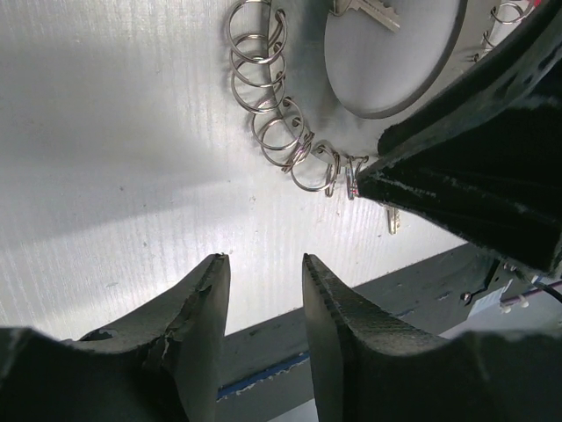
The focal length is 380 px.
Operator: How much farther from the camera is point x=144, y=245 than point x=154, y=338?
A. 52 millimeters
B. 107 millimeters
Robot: B.
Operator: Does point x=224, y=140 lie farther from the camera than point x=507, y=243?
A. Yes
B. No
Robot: A.
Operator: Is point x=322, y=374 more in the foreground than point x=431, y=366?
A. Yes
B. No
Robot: B.
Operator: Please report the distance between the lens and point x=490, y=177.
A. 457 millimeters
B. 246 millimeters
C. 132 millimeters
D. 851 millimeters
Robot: C.
